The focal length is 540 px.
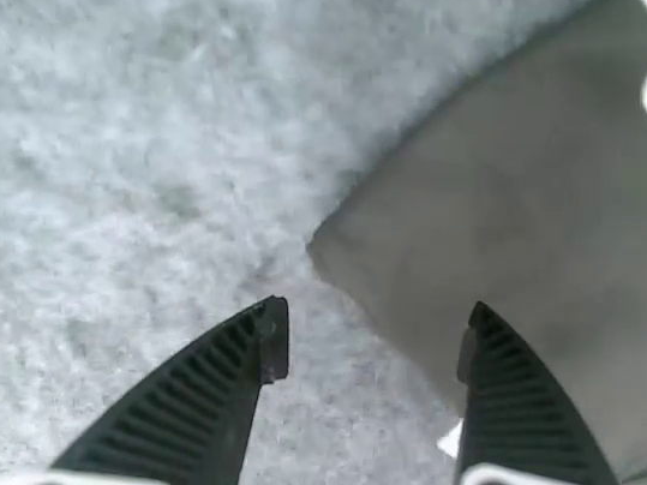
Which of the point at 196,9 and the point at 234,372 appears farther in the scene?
the point at 196,9

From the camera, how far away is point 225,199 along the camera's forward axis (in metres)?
0.158

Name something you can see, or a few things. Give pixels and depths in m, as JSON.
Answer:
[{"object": "dark shirt", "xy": [531, 203], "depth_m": 0.156}]

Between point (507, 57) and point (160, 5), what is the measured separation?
87 mm

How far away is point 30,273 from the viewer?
17.5 centimetres

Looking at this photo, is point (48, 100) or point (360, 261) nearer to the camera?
point (48, 100)

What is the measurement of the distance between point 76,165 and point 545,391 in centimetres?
13.3

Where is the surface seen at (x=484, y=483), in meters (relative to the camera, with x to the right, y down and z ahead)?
(0.021, 0.032, 0.073)

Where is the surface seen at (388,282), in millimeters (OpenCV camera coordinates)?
(21, 13, 172)

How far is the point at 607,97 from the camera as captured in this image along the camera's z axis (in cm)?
13.9

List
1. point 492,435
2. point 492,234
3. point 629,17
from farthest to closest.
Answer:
point 492,234 > point 629,17 > point 492,435

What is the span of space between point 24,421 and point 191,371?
5.92 inches

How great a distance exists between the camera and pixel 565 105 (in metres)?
0.141

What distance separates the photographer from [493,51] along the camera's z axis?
13.4cm

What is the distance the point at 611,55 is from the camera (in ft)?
0.439

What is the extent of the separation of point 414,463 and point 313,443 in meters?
0.041

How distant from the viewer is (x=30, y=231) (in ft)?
0.547

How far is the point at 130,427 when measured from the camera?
0.285ft
